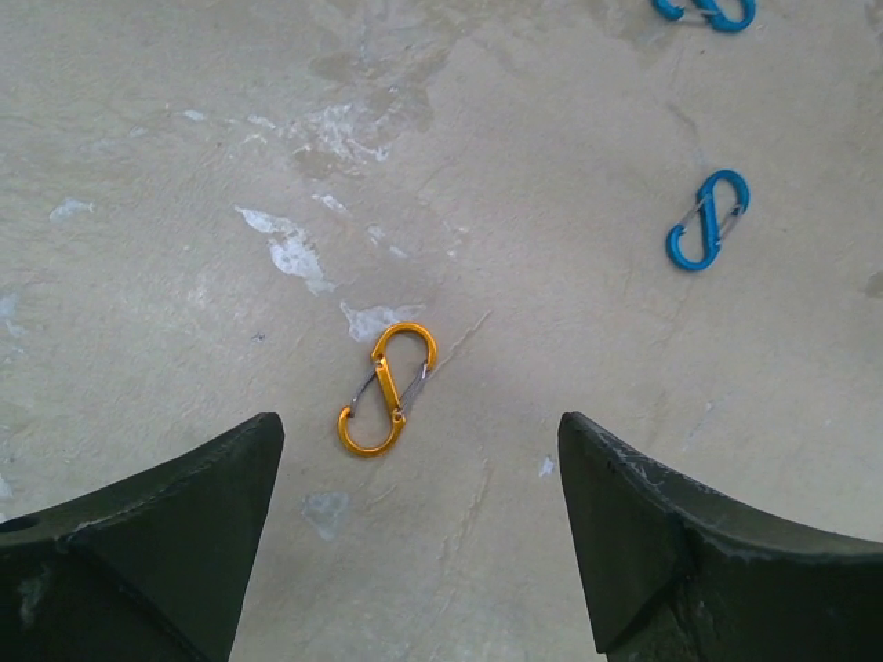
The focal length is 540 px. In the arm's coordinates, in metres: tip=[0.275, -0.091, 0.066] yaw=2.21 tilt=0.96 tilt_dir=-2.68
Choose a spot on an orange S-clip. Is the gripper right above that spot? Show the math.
Orange S-clip: at (396, 406)
Going straight down, the gripper lands at: (392, 417)
Error right in the image ≈ 0.001 m
Error up in the image ≈ 0.004 m
Image right, in the arm's axes = (cos(yaw), sin(yaw)) = (cos(2.21), sin(2.21)) = (-0.597, 0.803)
Image up, in the arm's axes = (-sin(yaw), cos(yaw)) = (-0.803, -0.597)
Move = error right × image right + error up × image up = 0.001 × (-0.597, 0.803) + 0.004 × (-0.803, -0.597) = (-0.004, -0.002) m
Goal = tip + move = (0.275, -0.091) + (-0.004, -0.002) = (0.271, -0.093) m
Distance to move = √((-0.004)² + (-0.002)²) = 0.004 m
Lined up (within 0.02 m)? 0.004 < 0.02, so yes
